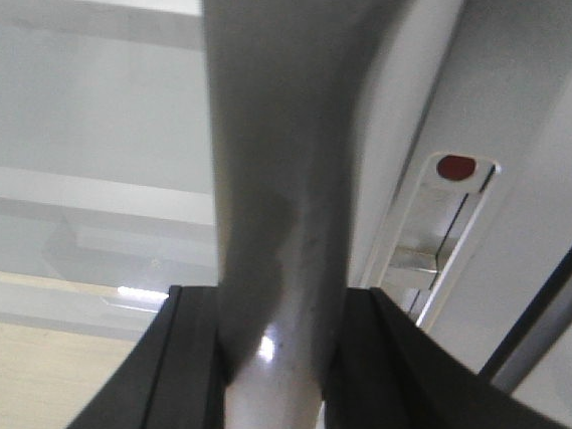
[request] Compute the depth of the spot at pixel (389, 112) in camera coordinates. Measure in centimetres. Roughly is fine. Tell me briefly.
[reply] In camera coordinates, the spot at pixel (389, 112) has a depth of 14 cm.
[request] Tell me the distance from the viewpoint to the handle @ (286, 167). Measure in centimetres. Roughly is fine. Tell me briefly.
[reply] The z-distance from the camera to the handle @ (286, 167) is 6 cm.
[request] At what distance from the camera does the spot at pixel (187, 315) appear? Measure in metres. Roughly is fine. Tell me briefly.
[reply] The estimated depth of the spot at pixel (187, 315) from the camera is 0.09 m.
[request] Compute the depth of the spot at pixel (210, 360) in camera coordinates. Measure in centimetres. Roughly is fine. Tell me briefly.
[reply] From the lens, the spot at pixel (210, 360) is about 8 cm away.
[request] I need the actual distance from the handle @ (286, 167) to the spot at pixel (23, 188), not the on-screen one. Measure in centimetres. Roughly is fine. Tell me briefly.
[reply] Going straight from the handle @ (286, 167) to the spot at pixel (23, 188) covers 18 cm.
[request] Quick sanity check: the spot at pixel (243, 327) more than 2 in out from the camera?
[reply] yes
